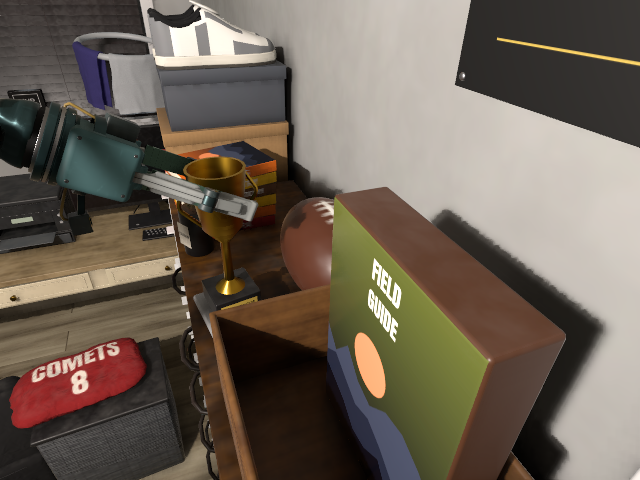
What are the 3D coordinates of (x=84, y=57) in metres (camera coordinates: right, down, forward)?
(-1.073, -0.832, 1.853)

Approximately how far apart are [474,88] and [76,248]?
2193mm

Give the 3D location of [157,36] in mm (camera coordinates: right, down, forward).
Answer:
(-361, -452, 903)

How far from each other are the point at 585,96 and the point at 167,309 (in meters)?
2.84

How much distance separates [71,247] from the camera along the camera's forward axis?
211.3cm

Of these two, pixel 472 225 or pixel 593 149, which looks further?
pixel 472 225

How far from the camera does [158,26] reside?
2.932 ft

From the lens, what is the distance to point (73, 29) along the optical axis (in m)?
2.11

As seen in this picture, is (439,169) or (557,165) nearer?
(557,165)

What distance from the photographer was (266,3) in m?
1.14

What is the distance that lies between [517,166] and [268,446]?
0.43 metres

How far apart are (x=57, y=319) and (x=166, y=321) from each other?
72.5cm

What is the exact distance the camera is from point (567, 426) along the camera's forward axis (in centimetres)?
43.2

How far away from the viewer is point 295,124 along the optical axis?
1.09m

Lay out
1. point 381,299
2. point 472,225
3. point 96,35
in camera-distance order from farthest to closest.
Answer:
1. point 96,35
2. point 472,225
3. point 381,299

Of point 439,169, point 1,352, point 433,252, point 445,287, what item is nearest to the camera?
point 445,287

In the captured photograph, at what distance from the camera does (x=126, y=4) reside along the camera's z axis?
2.13 meters

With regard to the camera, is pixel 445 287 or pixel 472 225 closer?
pixel 445 287

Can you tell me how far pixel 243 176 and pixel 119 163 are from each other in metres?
0.16

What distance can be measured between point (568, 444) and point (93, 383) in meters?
1.71

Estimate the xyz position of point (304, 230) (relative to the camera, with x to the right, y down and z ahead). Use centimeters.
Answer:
(-2.5, -1.5, 65.2)

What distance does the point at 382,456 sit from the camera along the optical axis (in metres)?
0.40

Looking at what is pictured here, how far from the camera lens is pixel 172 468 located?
1.91 m
